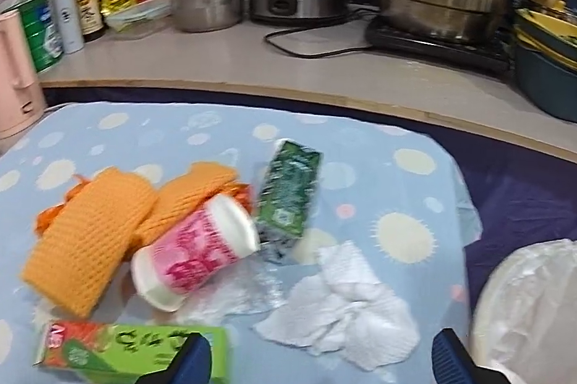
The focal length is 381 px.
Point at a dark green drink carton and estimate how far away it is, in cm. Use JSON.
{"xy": [287, 197], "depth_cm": 32.4}
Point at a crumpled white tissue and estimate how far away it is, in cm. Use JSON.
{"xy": [349, 315], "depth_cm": 28.1}
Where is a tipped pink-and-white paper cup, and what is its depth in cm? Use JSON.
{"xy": [195, 259], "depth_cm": 25.5}
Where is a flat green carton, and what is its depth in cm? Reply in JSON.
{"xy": [133, 352], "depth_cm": 23.5}
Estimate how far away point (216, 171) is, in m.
0.357
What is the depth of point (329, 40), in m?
0.699
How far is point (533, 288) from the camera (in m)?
0.352
